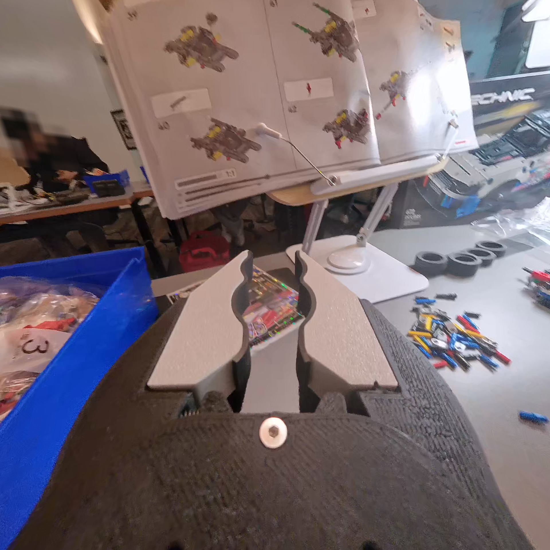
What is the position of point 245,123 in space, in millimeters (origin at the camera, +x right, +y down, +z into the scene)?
(-30, -153, 233)

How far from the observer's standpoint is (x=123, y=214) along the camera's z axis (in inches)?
143.30

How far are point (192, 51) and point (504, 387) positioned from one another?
1.386 feet

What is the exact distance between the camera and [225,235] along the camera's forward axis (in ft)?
7.23

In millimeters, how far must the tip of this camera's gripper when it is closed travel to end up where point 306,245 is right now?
234

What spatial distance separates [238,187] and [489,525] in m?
0.25

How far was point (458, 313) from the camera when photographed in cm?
29.1

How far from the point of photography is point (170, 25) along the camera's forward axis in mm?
211

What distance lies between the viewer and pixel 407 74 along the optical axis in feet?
0.94

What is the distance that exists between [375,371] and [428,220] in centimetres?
57.0

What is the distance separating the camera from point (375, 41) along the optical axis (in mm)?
273

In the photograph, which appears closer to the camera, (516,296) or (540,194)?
(516,296)

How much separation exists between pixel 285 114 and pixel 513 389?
34.2 cm

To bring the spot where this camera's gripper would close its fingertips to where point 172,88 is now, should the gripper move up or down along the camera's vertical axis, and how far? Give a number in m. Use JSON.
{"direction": "up", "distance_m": 0.161}

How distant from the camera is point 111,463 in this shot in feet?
0.15

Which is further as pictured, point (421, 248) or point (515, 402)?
point (421, 248)

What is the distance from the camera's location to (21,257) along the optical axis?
2.51 metres

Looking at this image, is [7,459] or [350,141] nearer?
[7,459]

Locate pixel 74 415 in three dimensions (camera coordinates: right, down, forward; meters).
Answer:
(-0.142, 0.099, 0.163)

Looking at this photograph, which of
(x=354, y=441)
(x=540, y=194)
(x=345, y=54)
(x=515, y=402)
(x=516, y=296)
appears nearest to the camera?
(x=354, y=441)

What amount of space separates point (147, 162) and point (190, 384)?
0.24 m

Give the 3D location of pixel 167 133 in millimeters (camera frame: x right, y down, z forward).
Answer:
(-104, -136, 222)

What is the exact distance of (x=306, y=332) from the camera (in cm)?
7.9

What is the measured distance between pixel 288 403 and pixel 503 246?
454 mm

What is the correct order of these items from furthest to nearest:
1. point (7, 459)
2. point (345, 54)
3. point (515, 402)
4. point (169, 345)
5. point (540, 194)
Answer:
point (540, 194) > point (345, 54) > point (515, 402) > point (7, 459) > point (169, 345)

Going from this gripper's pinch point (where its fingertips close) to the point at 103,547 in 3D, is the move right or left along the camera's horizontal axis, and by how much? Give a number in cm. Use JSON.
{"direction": "left", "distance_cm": 2.7}

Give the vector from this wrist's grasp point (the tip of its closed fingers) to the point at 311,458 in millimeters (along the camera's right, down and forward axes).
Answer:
(7, 51, -106)
